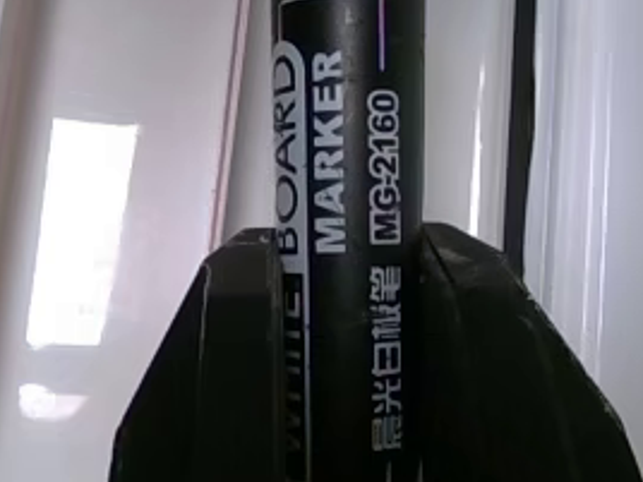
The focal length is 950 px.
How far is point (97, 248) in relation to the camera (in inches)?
6.01

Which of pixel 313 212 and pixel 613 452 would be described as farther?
pixel 313 212

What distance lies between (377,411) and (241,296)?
2.0cm

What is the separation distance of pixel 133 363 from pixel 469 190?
2.46 inches

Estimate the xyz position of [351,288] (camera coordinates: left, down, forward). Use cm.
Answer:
(-0.3, 0.5, 10.3)

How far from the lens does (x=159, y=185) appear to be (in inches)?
6.12

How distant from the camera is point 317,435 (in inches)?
4.03

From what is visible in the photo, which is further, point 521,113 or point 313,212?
point 521,113

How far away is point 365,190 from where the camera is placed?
10.3cm

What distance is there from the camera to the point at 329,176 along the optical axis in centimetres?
10.3

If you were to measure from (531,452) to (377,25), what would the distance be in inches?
1.88

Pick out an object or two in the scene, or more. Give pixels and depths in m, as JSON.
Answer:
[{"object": "marker", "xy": [349, 147], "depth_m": 0.102}]

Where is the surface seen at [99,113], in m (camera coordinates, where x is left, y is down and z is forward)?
(0.037, -0.021, 0.155)

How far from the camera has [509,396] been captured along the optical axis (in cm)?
8.5

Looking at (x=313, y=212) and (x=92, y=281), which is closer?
(x=313, y=212)

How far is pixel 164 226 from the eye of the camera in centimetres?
15.5

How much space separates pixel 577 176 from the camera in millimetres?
153

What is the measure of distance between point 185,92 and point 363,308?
70 millimetres
